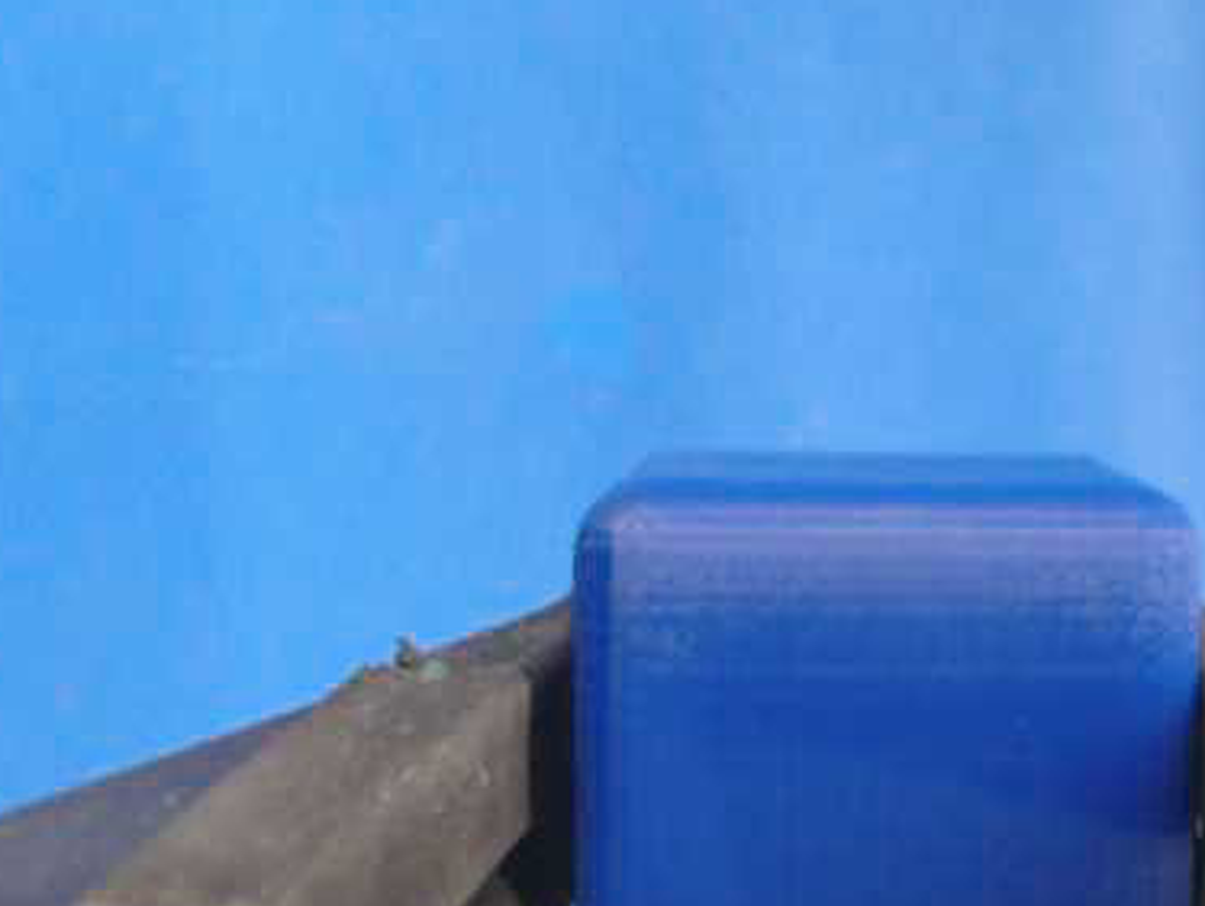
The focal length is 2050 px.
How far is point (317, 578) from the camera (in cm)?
27.1
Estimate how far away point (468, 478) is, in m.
0.27
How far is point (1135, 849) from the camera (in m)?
0.13
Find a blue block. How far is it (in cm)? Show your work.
Position in the image: (884, 772)
Endpoints: (575, 768), (1190, 768)
Span in pixels = 1190 - 575 = 615 px
Actual span: about 3.9 cm
Distance = focal length * actual span / span in pixels = 2050 * 3.9 / 615 = 13.0 cm
